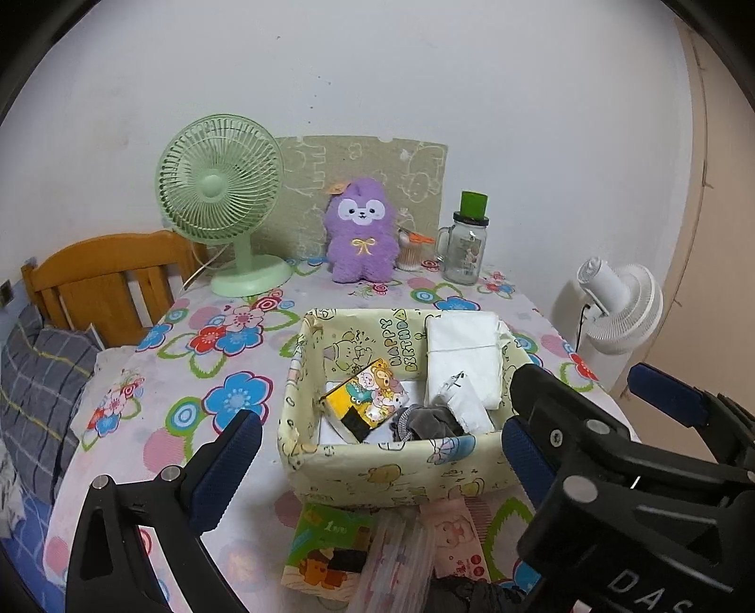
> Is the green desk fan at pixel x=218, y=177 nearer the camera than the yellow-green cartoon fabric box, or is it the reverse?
the yellow-green cartoon fabric box
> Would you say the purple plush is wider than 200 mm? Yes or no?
no
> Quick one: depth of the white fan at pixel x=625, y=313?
582 mm
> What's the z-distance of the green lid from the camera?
503 mm
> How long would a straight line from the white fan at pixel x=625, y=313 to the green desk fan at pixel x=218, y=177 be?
955 mm
